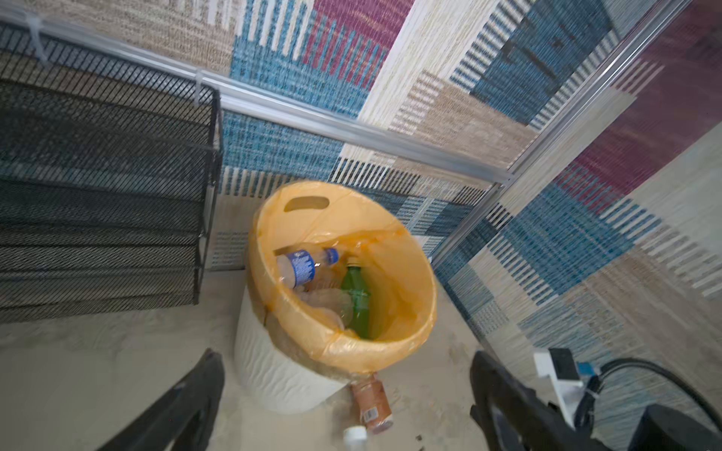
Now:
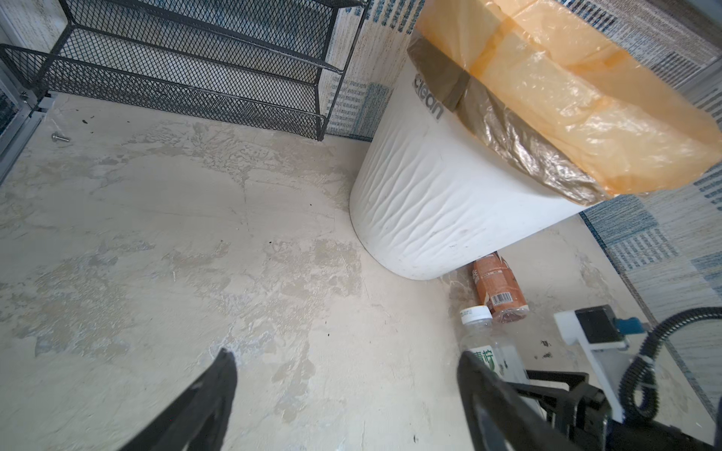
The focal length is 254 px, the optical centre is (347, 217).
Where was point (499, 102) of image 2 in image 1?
[285, 331]
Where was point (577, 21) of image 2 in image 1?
[377, 207]
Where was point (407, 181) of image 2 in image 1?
[259, 353]
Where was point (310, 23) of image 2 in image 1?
[183, 205]
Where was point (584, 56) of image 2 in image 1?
[386, 227]
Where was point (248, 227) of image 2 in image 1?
[115, 411]
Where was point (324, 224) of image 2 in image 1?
hidden
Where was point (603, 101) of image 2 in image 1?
[334, 337]
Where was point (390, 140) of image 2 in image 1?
[246, 317]
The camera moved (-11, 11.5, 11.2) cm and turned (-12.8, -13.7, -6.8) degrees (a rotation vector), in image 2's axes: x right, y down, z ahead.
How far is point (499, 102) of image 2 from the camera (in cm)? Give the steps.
In image 1: (285, 331)
Lens distortion: small, but non-square pixels can throw off triangulation
Estimated depth ~ 17.2 cm
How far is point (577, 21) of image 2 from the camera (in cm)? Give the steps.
In image 1: (377, 207)
Lens distortion: small, but non-square pixels can throw off triangulation
Estimated depth ~ 29.9 cm
